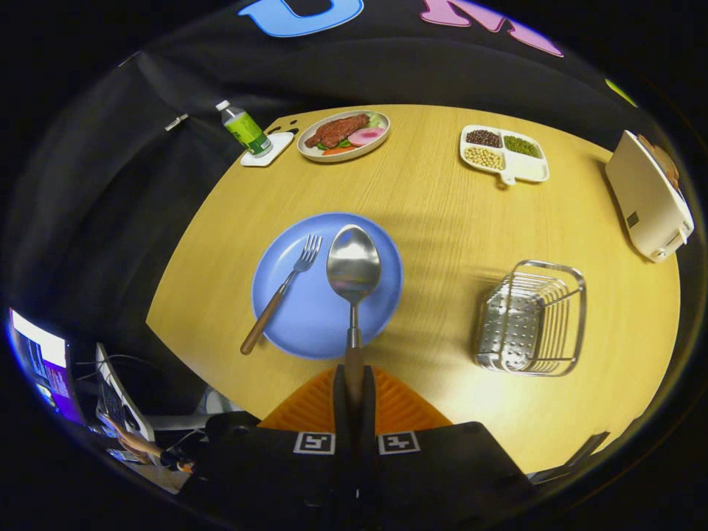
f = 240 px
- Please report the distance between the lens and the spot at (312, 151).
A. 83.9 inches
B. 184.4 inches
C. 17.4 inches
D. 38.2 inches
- C
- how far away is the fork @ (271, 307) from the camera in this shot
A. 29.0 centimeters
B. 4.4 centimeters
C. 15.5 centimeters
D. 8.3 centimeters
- A
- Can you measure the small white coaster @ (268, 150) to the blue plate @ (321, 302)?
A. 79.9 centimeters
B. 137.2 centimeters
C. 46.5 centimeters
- C
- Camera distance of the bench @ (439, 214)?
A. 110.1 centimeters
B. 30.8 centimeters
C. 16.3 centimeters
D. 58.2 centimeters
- B
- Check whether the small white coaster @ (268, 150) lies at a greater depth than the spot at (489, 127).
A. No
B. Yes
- B
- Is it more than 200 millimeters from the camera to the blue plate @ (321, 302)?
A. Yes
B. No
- A
